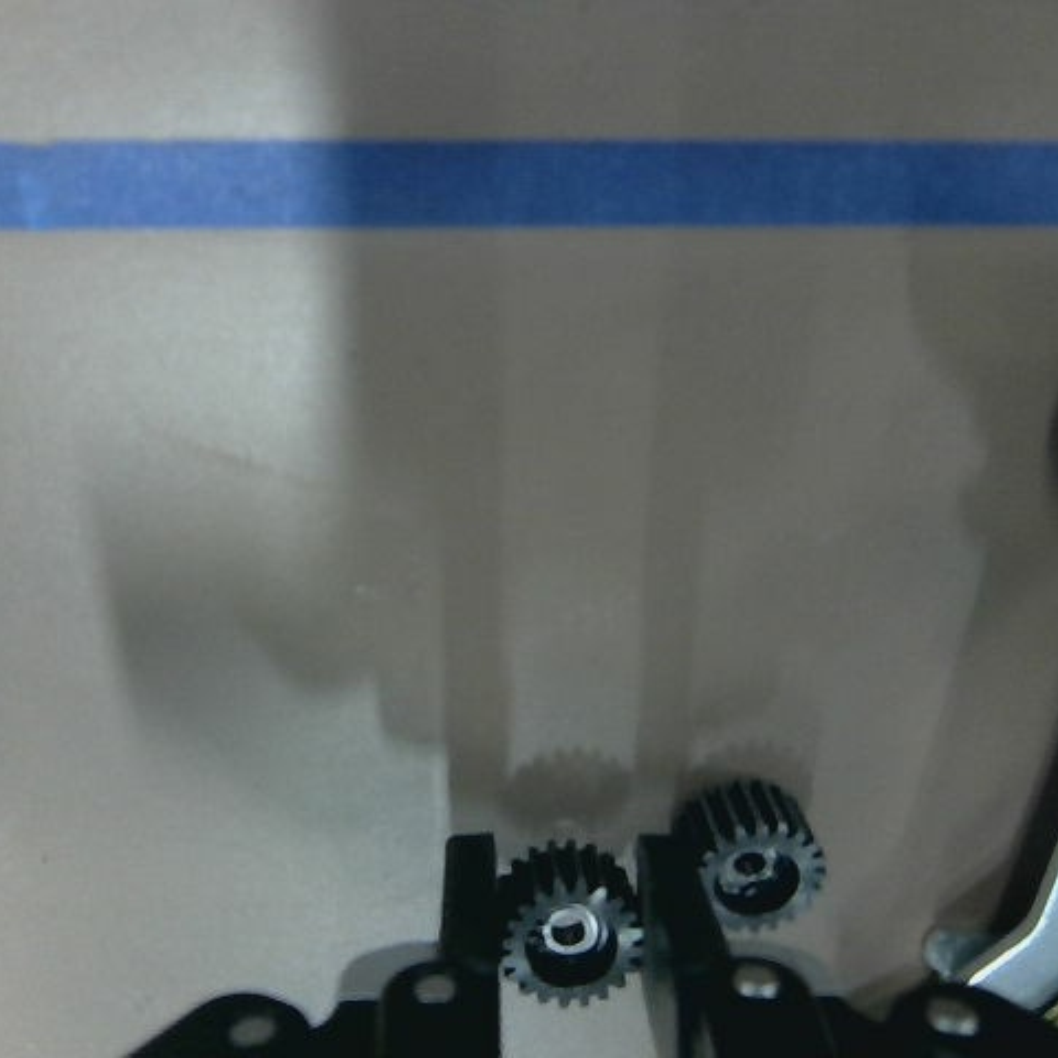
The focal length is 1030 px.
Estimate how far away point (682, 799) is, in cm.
16.9
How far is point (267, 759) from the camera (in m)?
0.156
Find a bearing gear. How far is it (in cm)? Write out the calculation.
Position in the image: (571, 946)
Endpoints: (570, 843), (570, 1001)
Apparent size = 1001 - 843 = 158 px
Actual size ~ 2.3 cm
Distance = focal length * actual size / apparent size = 1030 * 2.3 / 158 = 15.0 cm
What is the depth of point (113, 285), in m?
0.127
